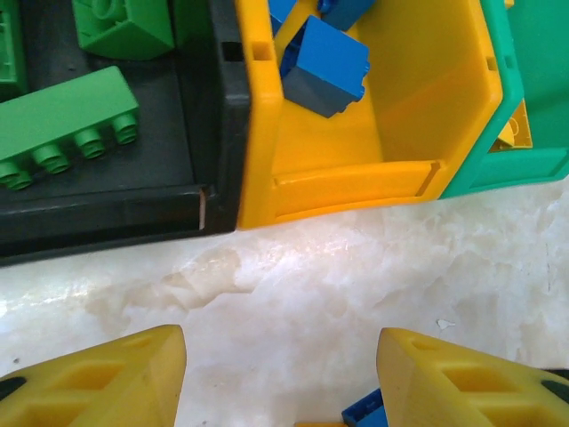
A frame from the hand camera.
how to center the jaws on the green lego at (56, 124)? left or right, up or down, how much
A) left: 8.7cm, up: 4.5cm
B) left: 8.7cm, down: 4.5cm
C) right: 8.7cm, up: 4.5cm
D) right: 8.7cm, down: 4.5cm
A)
how far forward must the claw go to be level with the green lego at (56, 124)
A) 6.5cm
B) 4.0cm
A)
To get my fingers lined up with the blue brick at (366, 413), which way and how far do I move sideways?
A) left: 4.7cm
B) right: 4.7cm
B)
Distance of the blue lego at (324, 66) from the gripper fingertips?
A) 9.1cm
B) 14.3cm
C) 22.4cm
D) 35.2cm
B)
How much does the wrist need to advance for the fingertips to be even with the blue brick at (366, 413)?
A) 3.5cm
B) 5.6cm
C) 2.2cm
B)
